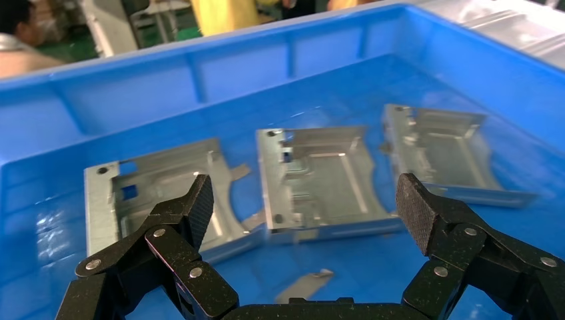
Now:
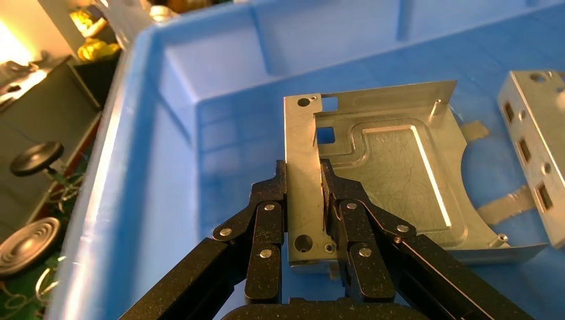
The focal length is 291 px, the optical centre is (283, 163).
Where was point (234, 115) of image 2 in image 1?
[45, 175]
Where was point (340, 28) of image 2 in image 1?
[145, 95]
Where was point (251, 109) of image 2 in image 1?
[64, 167]
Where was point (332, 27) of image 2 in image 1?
[138, 95]
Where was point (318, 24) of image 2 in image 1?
[124, 93]
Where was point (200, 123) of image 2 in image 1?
[6, 186]
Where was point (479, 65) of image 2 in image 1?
[254, 121]
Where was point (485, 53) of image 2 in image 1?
[259, 112]
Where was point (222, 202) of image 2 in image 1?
[21, 261]
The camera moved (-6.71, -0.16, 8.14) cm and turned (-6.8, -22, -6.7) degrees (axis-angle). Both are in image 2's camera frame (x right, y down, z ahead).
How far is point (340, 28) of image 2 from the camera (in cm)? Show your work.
Match in image 1: (145, 95)
Lens distortion: small
With the camera's turn undone = (145, 95) rotated by (6.8, 22, 6.7) degrees = (273, 57)
Disparity in x = 273 - 340 = -67 px
Pixels from centre = 273 - 283 = -10 px
Depth = (focal length * move right - pixels from centre * move ahead) / disparity = (291 * (-6.71) - (-10) * 8.14) / (-67) = (-1952.61 - (-81.4)) / (-67) = -1871.21 / (-67) = 27.9 cm
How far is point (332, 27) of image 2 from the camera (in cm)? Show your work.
Match in image 1: (138, 95)
Lens distortion: small
With the camera's turn undone = (138, 95) rotated by (6.8, 22, 6.7) degrees = (267, 57)
Disparity in x = 267 - 332 = -65 px
Pixels from centre = 267 - 283 = -16 px
Depth = (focal length * move right - pixels from centre * move ahead) / disparity = (291 * (-6.71) - (-16) * 8.14) / (-65) = (-1952.61 - (-130.24)) / (-65) = -1822.37 / (-65) = 28.0 cm
